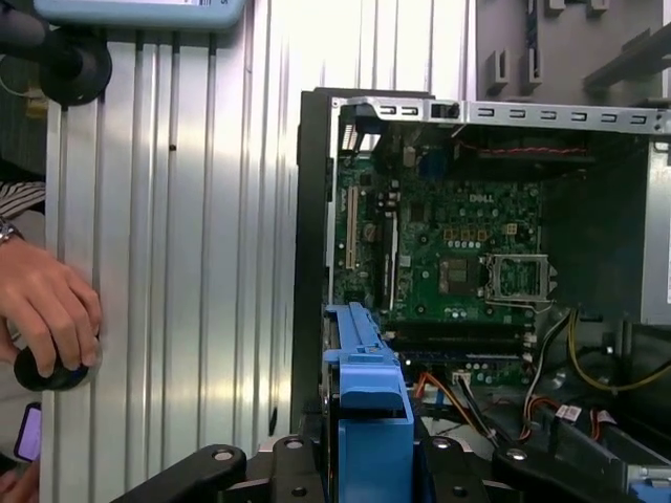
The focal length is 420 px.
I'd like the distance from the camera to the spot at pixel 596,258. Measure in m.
0.362 metres
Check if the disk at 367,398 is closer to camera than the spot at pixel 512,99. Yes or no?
yes
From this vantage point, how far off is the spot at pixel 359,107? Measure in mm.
293 millimetres
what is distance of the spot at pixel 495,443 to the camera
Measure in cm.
40.7 centimetres
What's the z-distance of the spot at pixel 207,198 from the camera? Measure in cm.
45.9 centimetres
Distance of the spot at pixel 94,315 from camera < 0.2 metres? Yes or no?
no
